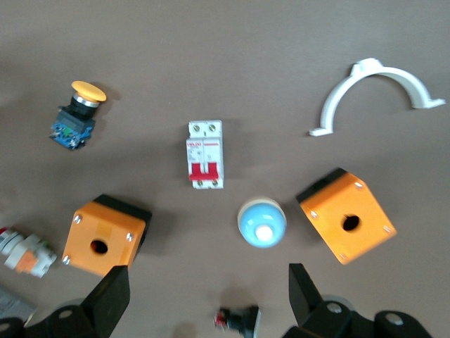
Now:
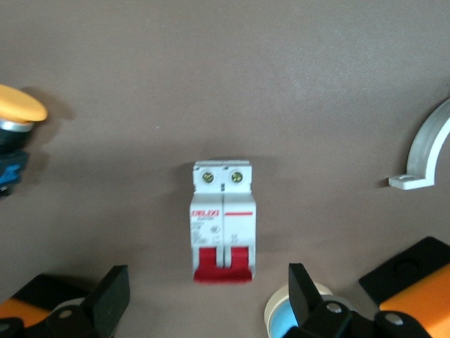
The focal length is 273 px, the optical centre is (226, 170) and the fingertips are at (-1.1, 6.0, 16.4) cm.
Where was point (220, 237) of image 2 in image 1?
[202, 157]
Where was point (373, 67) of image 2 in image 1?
[296, 62]
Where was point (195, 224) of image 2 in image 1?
[189, 150]
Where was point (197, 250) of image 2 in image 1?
[191, 164]
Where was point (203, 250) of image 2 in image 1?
[193, 164]
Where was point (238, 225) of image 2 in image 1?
[210, 150]
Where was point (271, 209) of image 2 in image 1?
[238, 151]
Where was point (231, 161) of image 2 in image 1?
[210, 120]
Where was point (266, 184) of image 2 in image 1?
[234, 136]
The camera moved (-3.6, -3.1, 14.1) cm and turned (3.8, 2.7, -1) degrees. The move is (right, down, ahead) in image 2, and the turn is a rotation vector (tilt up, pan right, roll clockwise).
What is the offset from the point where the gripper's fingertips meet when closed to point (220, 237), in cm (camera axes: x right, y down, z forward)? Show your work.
Same point in image 1: (202, 157)
Lens distortion: small
Corrected for the turn = (202, 157) rotated by (-3.8, -2.7, 1) degrees = (189, 175)
Parallax in y = 175 - 237 = -62 px
Pixels from centre = 175 - 170 = 5 px
Depth = (focal length * move down - pixels from centre * move ahead) / parallax = (273 * (-3.1) - 5 * 14.1) / (-62) = (-846.3 - 70.5) / (-62) = -916.8 / (-62) = 14.8 cm
Right of the camera = (x - centre x) * depth / focal length = (220 - 226) * 14.8 / 273 = -0.3 cm
Down from the camera = (y - centre y) * depth / focal length = (237 - 170) * 14.8 / 273 = 3.6 cm
From the fingertips = (right, down, depth) - fingertips = (-0.3, 3.6, 14.8) - (-1.1, 6.0, 16.4) = (0.8, -2.4, -1.6) cm
Would closing now pinch that exact spot? no
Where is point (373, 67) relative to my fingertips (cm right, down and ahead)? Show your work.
Same point in image 1: (296, 62)
Lens distortion: small
Corrected for the turn = (296, 62) rotated by (-3.8, -2.7, 1) degrees = (283, 85)
Parallax in x = 283 - 373 = -90 px
Pixels from centre = 283 - 226 = 57 px
Depth = (focal length * move right - pixels from centre * move ahead) / parallax = (273 * (-3.6) - 57 * 14.1) / (-90) = (-982.8 - 803.7) / (-90) = -1786.5 / (-90) = 19.9 cm
Right of the camera = (x - centre x) * depth / focal length = (373 - 226) * 19.9 / 273 = 10.7 cm
Down from the camera = (y - centre y) * depth / focal length = (67 - 170) * 19.9 / 273 = -7.5 cm
From the fingertips = (right, down, depth) - fingertips = (10.7, -7.5, 19.9) - (-1.1, 6.0, 16.4) = (11.8, -13.5, 3.5) cm
Would closing now pinch that exact spot? no
